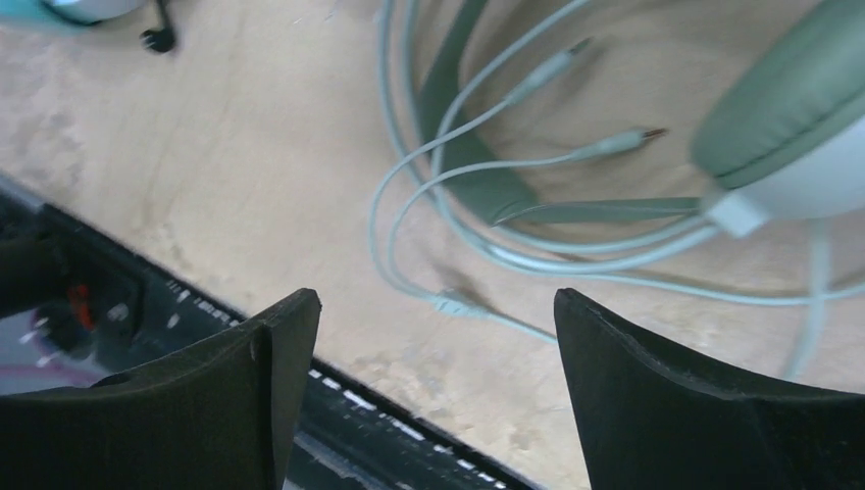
Suppose the teal headset at (779, 140) stays put and the gripper edges left from the camera's view. Does the gap between them shrink?

No.

Shifting the gripper to the camera's left: is that moving closer to the teal headset at (779, 140)?

No.

To spot the earcup at (794, 101) near the end of an edge-to-edge sweep of the photo, should the sweep begin at the left or right edge?

Left.

